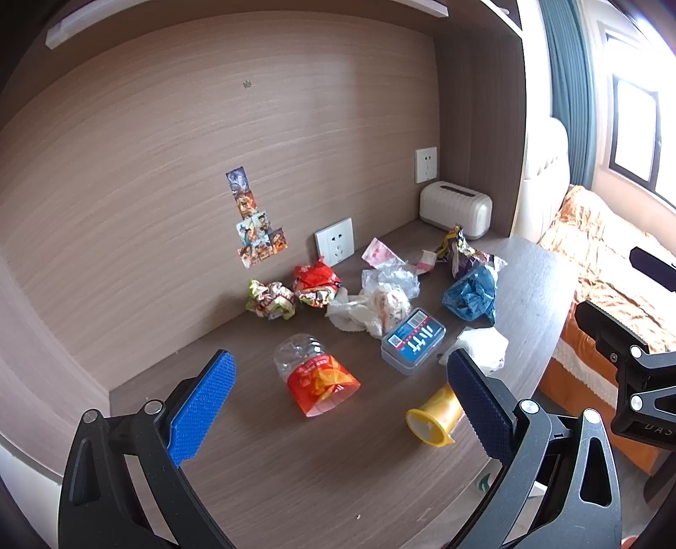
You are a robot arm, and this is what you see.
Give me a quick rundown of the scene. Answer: A wood-grain desk in a bedroom is littered with crumpled wrappers, plastic bags and tissue, plus a cut-off plastic bottle, a clear case and a yellow container. Black gripper fingers with blue pads reach in from the bottom. A bed with shiny orange bedding sits by a bright window on the right.
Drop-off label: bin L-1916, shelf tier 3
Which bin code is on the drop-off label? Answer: Bin L-1916
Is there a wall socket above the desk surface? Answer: Yes, there's a white socket on the back panel.
quick q: the spot at pixel [379, 298] under 700 millimeters from the cam? Answer: Yes.
How far is the crushed bottle at [314, 377] from me, looking through this camera? Answer: 289 millimeters.
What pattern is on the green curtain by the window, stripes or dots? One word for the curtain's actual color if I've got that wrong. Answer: Blue
Determine whether the spot at pixel [434, 495] is positioned farther from the camera than the spot at pixel [262, 104]. Answer: No.
Does the spot at pixel [355, 486] sit beyond the 100 millimeters mark from the camera? Answer: Yes.
